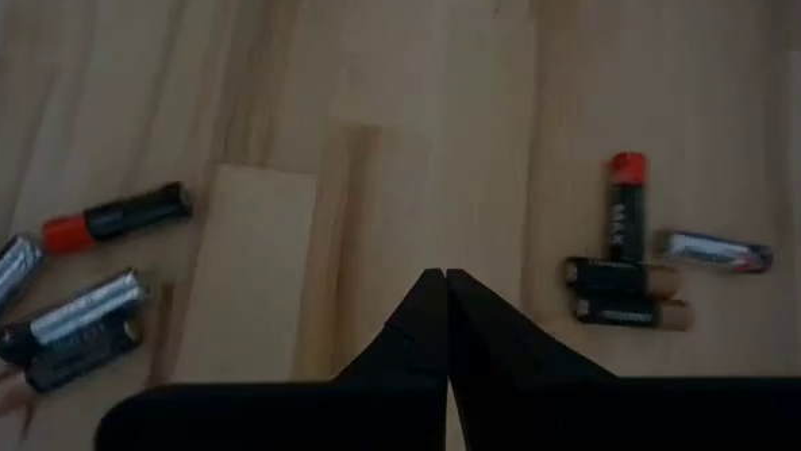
| the silver-grey battery at 111,301 alignment move from the tool axis | Left 0.122 m and down 0.032 m. |
| the silver-grey battery at 111,301 approach depth from fingertips | 0.045 m. |
